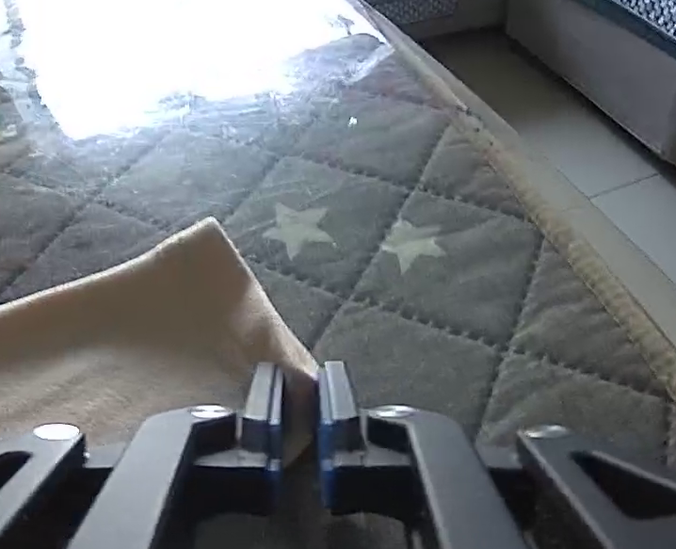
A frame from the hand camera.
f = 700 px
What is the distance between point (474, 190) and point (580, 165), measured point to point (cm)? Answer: Estimated: 124.7 centimeters.
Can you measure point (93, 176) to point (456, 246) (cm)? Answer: Close to 13.9 centimeters.
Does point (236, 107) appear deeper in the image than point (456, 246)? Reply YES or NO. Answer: YES
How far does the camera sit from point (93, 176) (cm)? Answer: Around 25.7 centimeters.
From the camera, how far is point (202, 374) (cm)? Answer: It's roughly 16.4 centimeters from the lens.
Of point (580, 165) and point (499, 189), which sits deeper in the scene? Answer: My answer is point (580, 165).
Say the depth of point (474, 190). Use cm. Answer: It's about 24.3 centimeters away.
